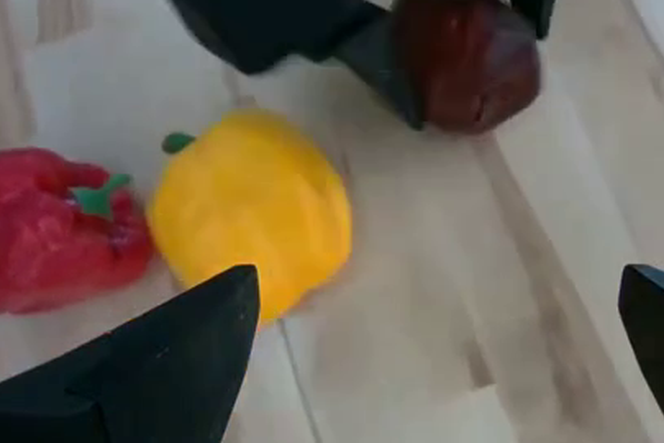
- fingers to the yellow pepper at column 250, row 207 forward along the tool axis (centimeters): 9
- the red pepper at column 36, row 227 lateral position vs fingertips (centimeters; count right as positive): -15
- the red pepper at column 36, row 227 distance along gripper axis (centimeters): 9
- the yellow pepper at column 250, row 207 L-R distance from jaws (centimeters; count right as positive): -7
